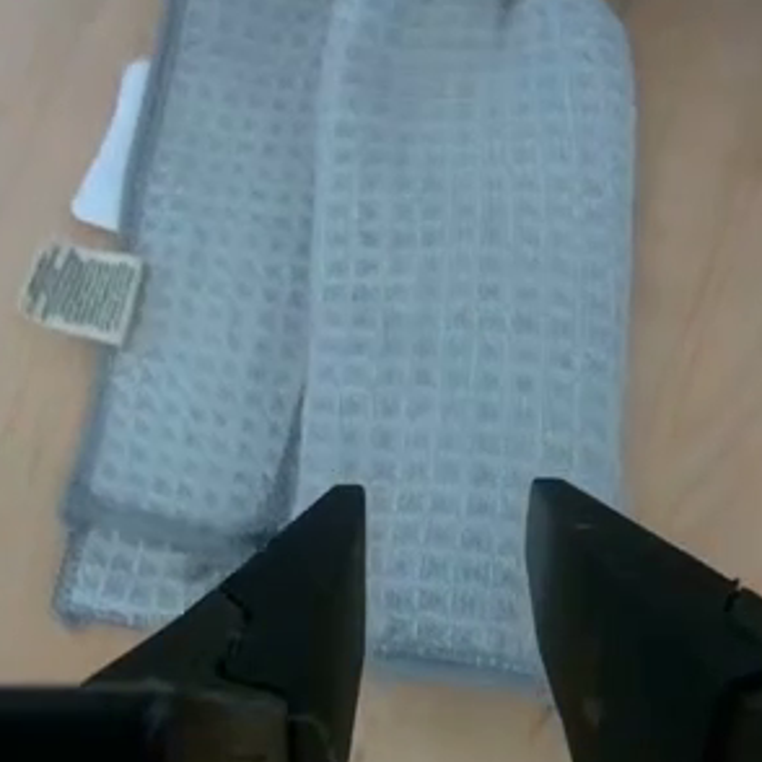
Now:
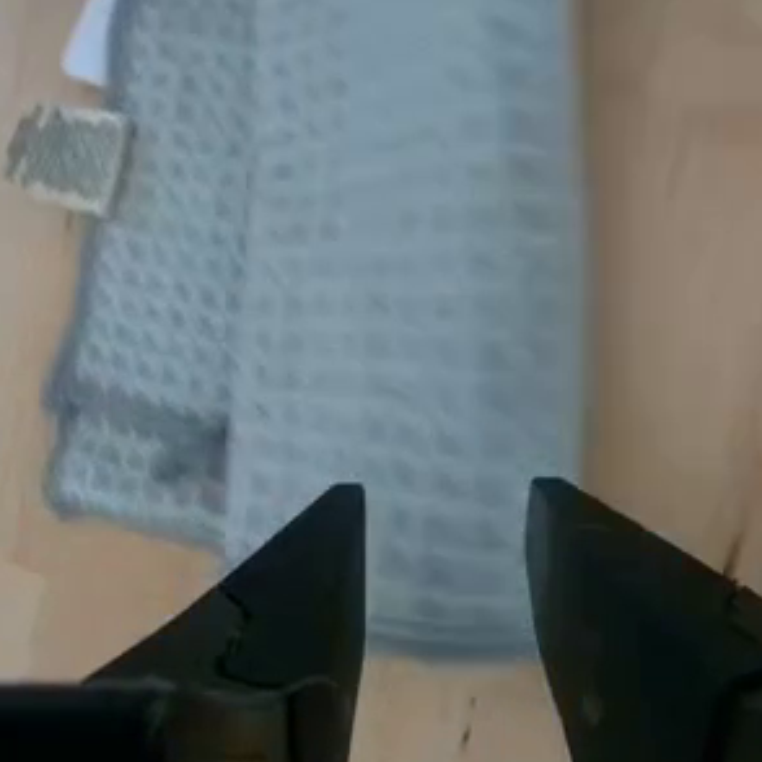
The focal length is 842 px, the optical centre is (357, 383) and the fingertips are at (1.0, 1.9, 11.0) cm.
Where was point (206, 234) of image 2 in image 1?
[219, 364]
